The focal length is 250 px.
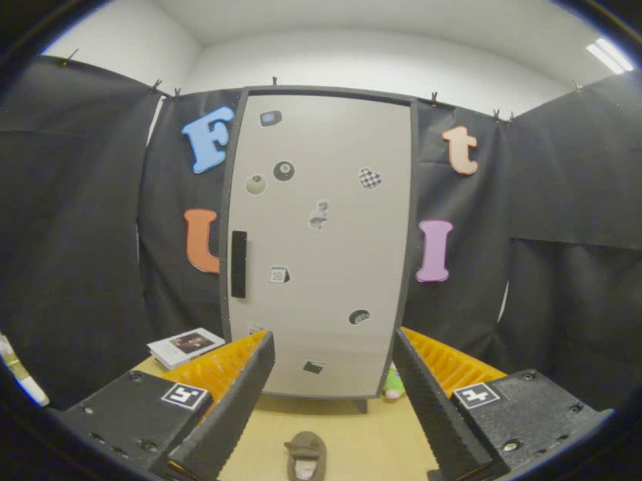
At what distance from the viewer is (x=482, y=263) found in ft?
3.32

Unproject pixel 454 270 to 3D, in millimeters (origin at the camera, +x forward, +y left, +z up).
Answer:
(1053, -630, -168)

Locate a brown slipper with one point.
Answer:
(306,459)

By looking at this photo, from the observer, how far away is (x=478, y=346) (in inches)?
39.04

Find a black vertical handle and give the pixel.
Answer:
(238, 264)

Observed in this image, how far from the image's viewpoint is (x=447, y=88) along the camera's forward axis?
1.00 metres

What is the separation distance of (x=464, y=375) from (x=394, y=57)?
5.458ft

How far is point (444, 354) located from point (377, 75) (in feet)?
4.79

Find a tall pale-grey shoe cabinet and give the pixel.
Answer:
(320,249)

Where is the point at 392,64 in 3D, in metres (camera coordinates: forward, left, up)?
(1.026, -0.403, 1.166)

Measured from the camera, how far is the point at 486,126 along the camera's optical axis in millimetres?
974

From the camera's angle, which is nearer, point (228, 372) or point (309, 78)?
point (228, 372)

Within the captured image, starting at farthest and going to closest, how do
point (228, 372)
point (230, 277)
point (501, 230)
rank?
point (501, 230) > point (230, 277) > point (228, 372)

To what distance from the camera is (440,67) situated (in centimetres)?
99.1

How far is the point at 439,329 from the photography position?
41.62 inches

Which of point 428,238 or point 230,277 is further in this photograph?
point 428,238

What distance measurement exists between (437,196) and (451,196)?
0.07 metres

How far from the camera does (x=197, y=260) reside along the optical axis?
41.21 inches

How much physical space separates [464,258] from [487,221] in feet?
0.80

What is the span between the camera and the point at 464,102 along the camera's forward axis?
0.99m
